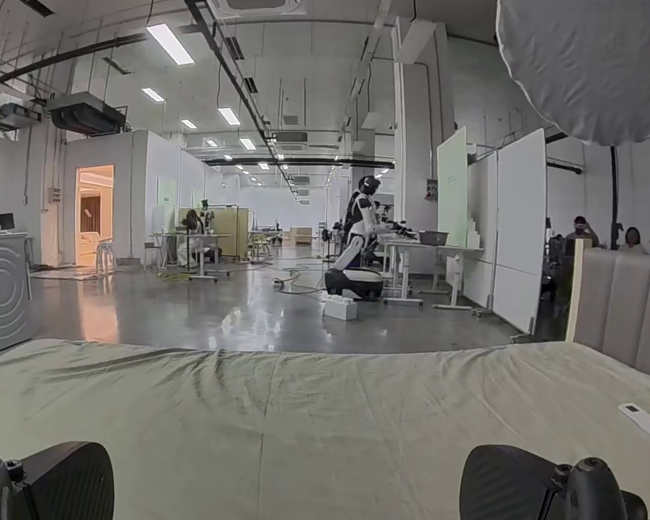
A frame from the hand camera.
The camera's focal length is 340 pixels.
Can you tell how far the surface at x=471, y=88 is from the camera?
653cm.
Checking: how far is the surface at x=500, y=304 from my camera right now?
327cm.
Identify whichever of the surface at x=47, y=252 and the surface at x=352, y=98 lies farther from the camera.
The surface at x=352, y=98.
In terms of distance to the camera, which is greater: the surface at x=102, y=65 or the surface at x=72, y=282?
The surface at x=102, y=65.
In this image, is the surface at x=477, y=161 over 210cm away from the camera? Yes or no?
Yes.
how far is it the surface at x=72, y=282 to the surface at x=102, y=65
453cm.
